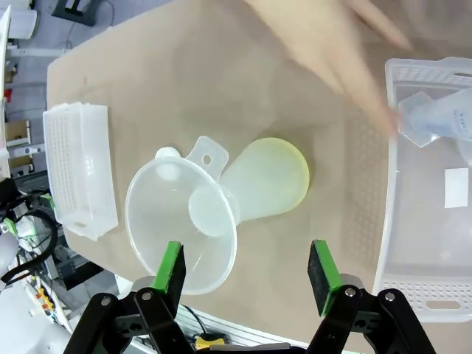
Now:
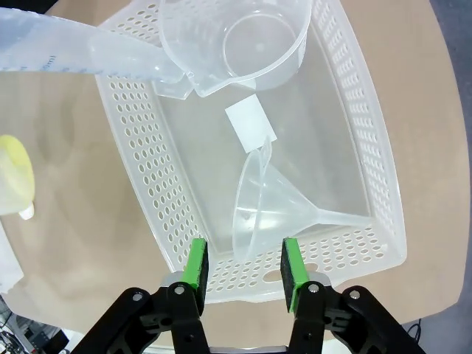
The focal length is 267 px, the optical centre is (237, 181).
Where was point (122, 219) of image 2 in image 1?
[307, 220]
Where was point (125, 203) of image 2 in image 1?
[318, 208]
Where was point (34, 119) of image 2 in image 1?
[225, 82]
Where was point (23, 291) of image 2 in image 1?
[105, 237]
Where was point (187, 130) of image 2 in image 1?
[411, 171]
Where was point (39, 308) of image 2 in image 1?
[119, 259]
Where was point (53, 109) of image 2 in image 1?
[261, 84]
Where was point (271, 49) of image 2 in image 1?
out of view
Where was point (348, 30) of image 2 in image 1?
out of view
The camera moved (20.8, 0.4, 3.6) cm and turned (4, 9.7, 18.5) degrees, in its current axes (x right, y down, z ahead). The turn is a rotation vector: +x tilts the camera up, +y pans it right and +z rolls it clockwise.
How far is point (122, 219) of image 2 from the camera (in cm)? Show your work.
In image 1: (307, 220)
Lens distortion: too large to triangulate
Depth by eye ≈ 33.7 cm
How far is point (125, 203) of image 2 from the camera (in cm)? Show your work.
In image 1: (318, 208)
Lens distortion: too large to triangulate
Depth by eye ≈ 32.9 cm
